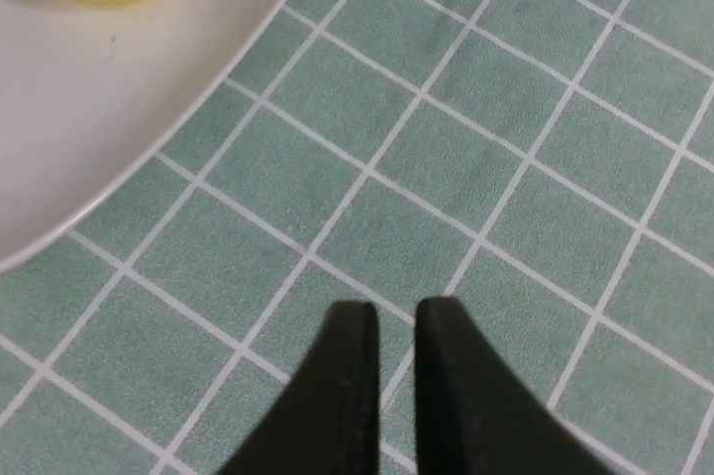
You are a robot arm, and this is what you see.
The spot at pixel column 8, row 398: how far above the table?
0.0 cm.

